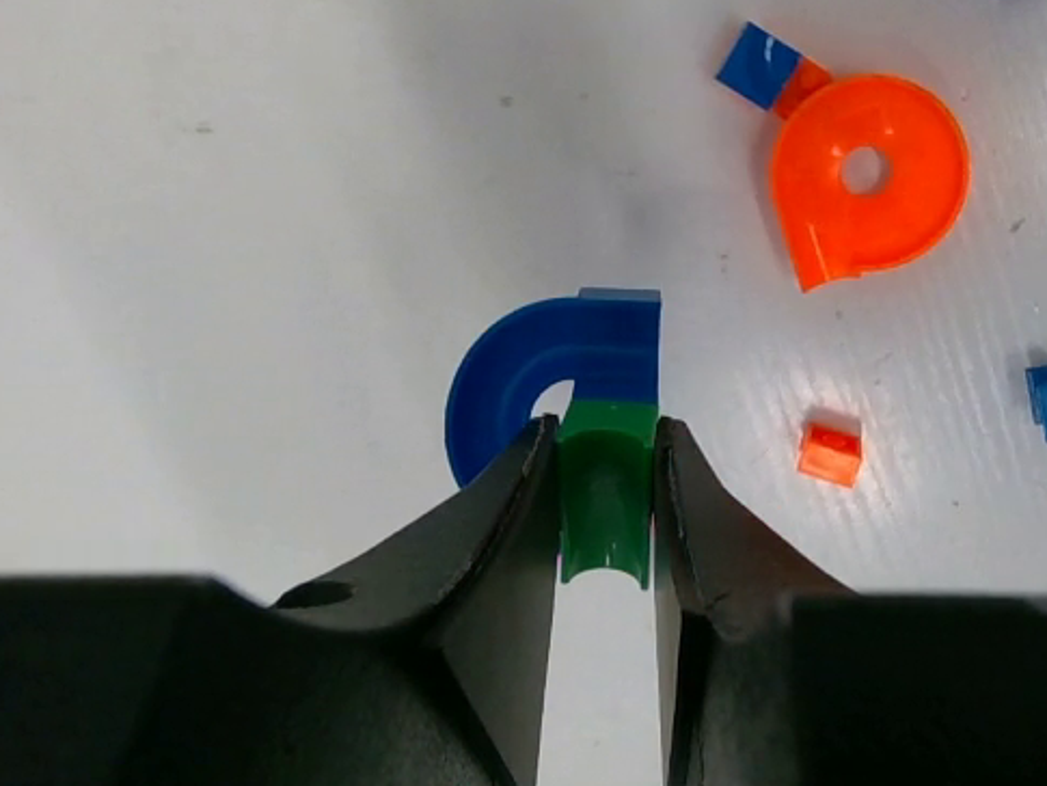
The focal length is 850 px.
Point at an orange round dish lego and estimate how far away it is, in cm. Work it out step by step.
Pixel: (842, 234)
Edge pixels: (776, 198), (965, 146)
Size in the image = √((965 − 776)² + (198 − 146)²) = 196 px
Real size ≈ 4.6 cm
Distance = focal length × real size ÷ size in the image = 850 × 4.6 ÷ 196 = 19.9 cm
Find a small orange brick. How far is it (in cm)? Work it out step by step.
Pixel: (832, 452)
Edge pixels: (802, 447), (860, 463)
Size in the image = √((860 − 802)² + (463 − 447)²) = 60 px
Real size ≈ 1.6 cm
Distance = focal length × real size ÷ size in the image = 850 × 1.6 ÷ 60 = 22.7 cm
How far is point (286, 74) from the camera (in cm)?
25.1
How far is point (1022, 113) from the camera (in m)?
0.21
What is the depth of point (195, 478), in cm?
29.9
